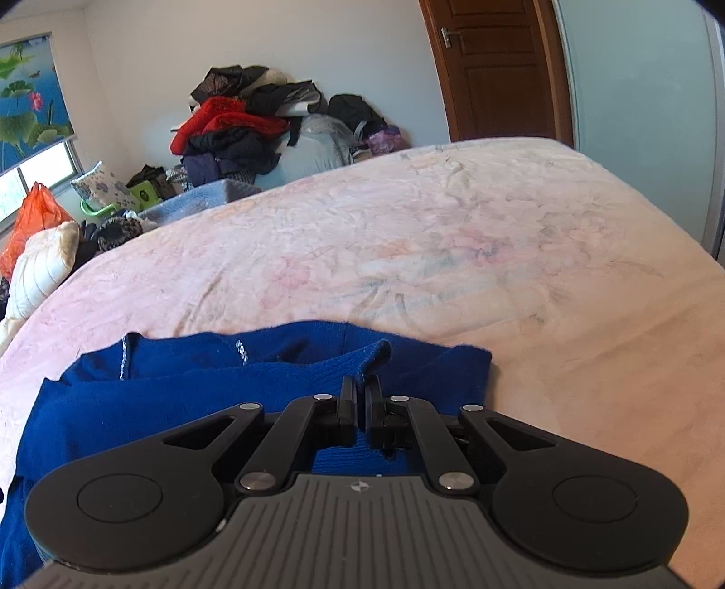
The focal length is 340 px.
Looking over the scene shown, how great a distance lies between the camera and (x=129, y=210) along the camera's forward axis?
6.464 feet

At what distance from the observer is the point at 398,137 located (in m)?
1.902

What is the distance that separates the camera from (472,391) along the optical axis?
0.167 metres

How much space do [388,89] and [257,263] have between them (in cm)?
207.5

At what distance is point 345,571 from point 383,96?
7.860 ft

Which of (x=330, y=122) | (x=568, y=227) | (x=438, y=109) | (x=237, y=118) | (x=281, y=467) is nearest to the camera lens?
(x=281, y=467)

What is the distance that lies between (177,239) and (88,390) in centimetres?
40.8

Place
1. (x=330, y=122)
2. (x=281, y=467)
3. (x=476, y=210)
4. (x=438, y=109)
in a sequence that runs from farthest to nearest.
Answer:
1. (x=438, y=109)
2. (x=330, y=122)
3. (x=476, y=210)
4. (x=281, y=467)

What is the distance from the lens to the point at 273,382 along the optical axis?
0.196 meters

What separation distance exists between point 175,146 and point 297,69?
37.86 inches

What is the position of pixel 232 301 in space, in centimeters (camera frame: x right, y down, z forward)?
(-13.4, -0.1, 34.4)

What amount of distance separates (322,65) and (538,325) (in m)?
2.326

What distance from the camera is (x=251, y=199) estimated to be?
66.7 centimetres

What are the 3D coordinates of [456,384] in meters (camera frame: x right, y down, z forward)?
(0.053, 0.044, 0.175)

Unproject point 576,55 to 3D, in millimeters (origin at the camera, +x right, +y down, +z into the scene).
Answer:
(727, -823, 712)

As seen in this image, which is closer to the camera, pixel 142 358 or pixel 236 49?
pixel 142 358

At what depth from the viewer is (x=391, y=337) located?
231 millimetres

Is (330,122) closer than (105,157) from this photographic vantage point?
Yes

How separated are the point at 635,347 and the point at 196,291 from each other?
1.455 feet

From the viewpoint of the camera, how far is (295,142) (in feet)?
5.724

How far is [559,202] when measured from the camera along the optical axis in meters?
0.321

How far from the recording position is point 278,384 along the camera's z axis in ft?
0.630
